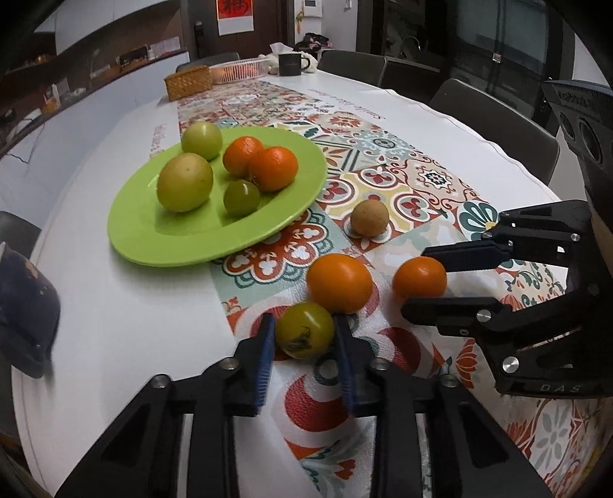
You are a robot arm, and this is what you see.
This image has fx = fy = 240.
Operator: Set the gripper width for the small brown fruit: how wide is it?
Robot: 1.0 inches
Operator: Compare the small brown fruit with the white basket: which one is closer to the camera?
[A] the white basket
[B] the small brown fruit
Robot: [B] the small brown fruit
Operator: Which is nearer to the camera, would you say: the woven box near column 194, row 80 or the green apple near column 186, row 179?
[A] the green apple
[B] the woven box
Robot: [A] the green apple
